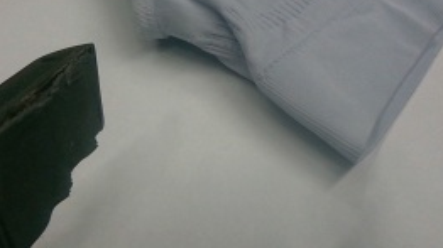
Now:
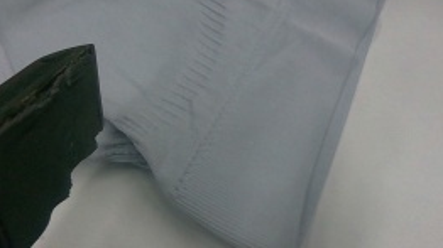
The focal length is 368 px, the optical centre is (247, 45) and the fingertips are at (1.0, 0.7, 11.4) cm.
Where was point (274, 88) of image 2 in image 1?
[357, 38]
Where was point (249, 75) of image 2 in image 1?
[337, 20]
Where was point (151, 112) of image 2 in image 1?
[251, 17]
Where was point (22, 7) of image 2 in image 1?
out of view
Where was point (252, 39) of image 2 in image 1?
out of view
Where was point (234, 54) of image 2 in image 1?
[325, 3]
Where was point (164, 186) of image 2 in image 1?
[255, 67]
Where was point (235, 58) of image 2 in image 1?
[326, 5]
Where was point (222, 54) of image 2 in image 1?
[315, 0]
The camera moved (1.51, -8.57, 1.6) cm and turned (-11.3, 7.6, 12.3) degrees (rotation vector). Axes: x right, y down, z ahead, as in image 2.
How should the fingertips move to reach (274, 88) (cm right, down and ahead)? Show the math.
In image 1: (357, 38)
Lens distortion: small
Corrected for the turn = (357, 38) rotated by (11.3, -7.6, -12.3) degrees = (296, -52)
Disparity in y = -52 - 88 = -140 px
Pixels from centre = -52 - 45 = -97 px
Depth = (focal length * move down - pixels from centre * move ahead) / disparity = (368 * (-8.57) - (-97) * 1.6) / (-140) = (-3153.76 - (-155.2)) / (-140) = -2998.56 / (-140) = 21.4 cm
Right of the camera = (x - centre x) * depth / focal length = (274 - 247) * 21.4 / 368 = 1.6 cm
Down from the camera = (y - centre y) * depth / focal length = (88 - 45) * 21.4 / 368 = 2.5 cm
From the fingertips = (right, down, depth) - fingertips = (1.6, 2.5, 21.4) - (1.0, 0.7, 11.4) = (0.6, 1.8, 10.0) cm
If I closed now, would that point be between the fingertips? no
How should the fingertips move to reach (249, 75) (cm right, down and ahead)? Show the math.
In image 1: (337, 20)
Lens distortion: small
Corrected for the turn = (337, 20) rotated by (11.3, -7.6, -12.3) degrees = (274, -67)
Disparity in y = -67 - 75 = -142 px
Pixels from centre = -67 - 45 = -112 px
Depth = (focal length * move down - pixels from centre * move ahead) / disparity = (368 * (-8.57) - (-112) * 1.6) / (-142) = (-3153.76 - (-179.2)) / (-142) = -2974.56 / (-142) = 20.9 cm
Right of the camera = (x - centre x) * depth / focal length = (249 - 247) * 20.9 / 368 = 0.1 cm
Down from the camera = (y - centre y) * depth / focal length = (75 - 45) * 20.9 / 368 = 1.7 cm
From the fingertips = (right, down, depth) - fingertips = (0.1, 1.7, 20.9) - (1.0, 0.7, 11.4) = (-0.9, 1.0, 9.5) cm
If I closed now, would that point be between the fingertips? no
